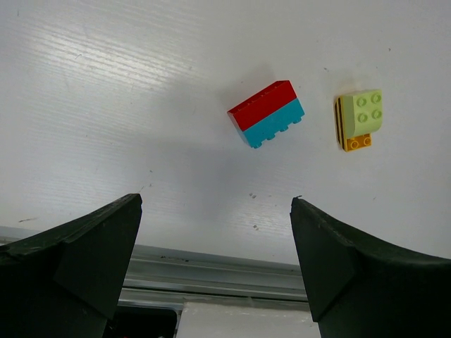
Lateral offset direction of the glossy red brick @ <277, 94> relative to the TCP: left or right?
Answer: Right for the glossy red brick @ <277, 94>.
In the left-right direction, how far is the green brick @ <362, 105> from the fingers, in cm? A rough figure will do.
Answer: From here, 14 centimetres to the right.
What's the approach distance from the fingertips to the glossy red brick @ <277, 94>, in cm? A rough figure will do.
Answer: About 14 centimetres, forward only.
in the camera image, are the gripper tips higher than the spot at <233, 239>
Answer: Yes.
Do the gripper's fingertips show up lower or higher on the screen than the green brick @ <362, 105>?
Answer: In the picture, the gripper's fingertips appear lower than the green brick @ <362, 105>.
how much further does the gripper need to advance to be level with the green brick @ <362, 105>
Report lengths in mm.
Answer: 144 millimetres more.
